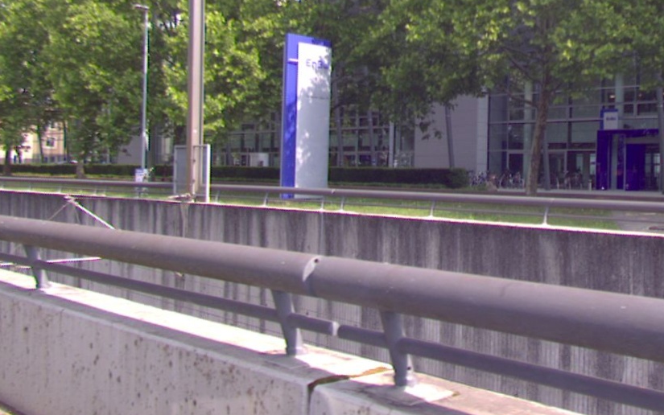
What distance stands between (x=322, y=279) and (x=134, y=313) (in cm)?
768

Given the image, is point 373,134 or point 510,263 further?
point 373,134

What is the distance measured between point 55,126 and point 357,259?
53.3 m

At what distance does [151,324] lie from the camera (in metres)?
20.5

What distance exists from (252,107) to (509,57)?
1100 centimetres

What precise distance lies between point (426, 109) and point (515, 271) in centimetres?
1953

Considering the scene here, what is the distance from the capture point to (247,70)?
108ft

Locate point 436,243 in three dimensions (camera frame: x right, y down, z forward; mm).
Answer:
(1723, 573, 13065)

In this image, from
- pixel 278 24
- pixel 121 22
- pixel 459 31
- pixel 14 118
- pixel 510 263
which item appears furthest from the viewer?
pixel 14 118

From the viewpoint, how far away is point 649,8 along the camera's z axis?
2425cm

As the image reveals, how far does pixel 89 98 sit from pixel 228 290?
3097cm

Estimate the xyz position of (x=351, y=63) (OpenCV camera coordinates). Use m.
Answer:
(0.74, -5.15, 29.72)

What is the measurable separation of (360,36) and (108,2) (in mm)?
22077

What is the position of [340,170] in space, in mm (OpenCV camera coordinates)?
(398, -1290, 29609)

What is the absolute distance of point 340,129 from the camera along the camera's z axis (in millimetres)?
29574

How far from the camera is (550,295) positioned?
441 inches

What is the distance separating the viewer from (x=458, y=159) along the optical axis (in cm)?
5750

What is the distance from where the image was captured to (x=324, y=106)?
95.4ft

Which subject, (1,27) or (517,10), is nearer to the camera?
(517,10)

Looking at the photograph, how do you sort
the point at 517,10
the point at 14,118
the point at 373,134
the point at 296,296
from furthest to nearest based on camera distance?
the point at 373,134, the point at 14,118, the point at 517,10, the point at 296,296

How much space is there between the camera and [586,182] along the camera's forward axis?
48062 mm

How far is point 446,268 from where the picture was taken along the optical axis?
42.2 ft
